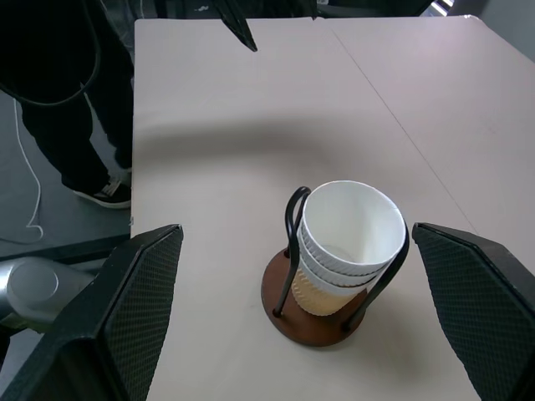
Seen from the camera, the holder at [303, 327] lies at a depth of 0.301 m.
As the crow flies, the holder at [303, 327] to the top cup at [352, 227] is 0.107 m.
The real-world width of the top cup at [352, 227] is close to 0.073 m.
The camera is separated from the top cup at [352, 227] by 0.265 m.
